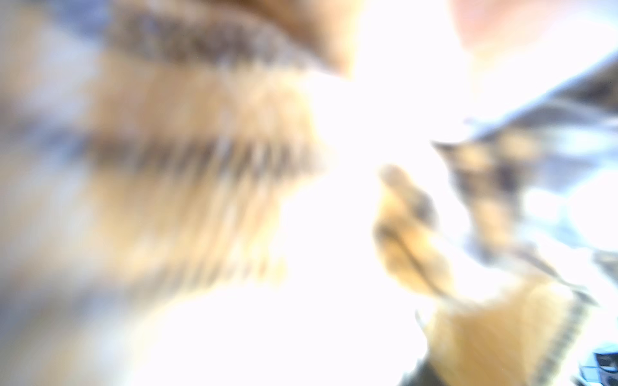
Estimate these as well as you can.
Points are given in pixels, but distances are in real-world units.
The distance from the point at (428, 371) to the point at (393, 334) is 1.3 cm.
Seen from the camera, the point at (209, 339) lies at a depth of 4.5 cm.
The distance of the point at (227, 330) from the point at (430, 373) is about 6.3 cm.
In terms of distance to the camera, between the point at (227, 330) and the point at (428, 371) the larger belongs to the point at (428, 371).
